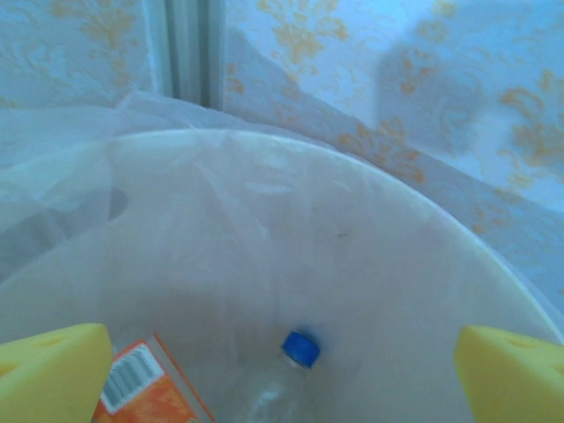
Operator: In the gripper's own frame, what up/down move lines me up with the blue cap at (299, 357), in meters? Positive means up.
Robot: -0.150
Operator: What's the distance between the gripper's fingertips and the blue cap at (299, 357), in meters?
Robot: 0.197
